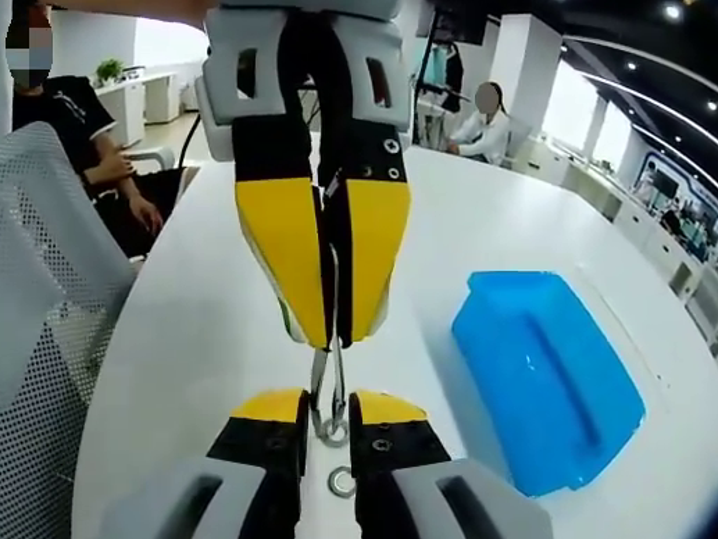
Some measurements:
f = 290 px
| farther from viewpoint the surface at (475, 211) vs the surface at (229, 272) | the surface at (475, 211) |
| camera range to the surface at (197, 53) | 2844mm |
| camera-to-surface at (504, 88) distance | 3205mm |
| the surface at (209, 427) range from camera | 130mm |
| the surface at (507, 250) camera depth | 361mm |
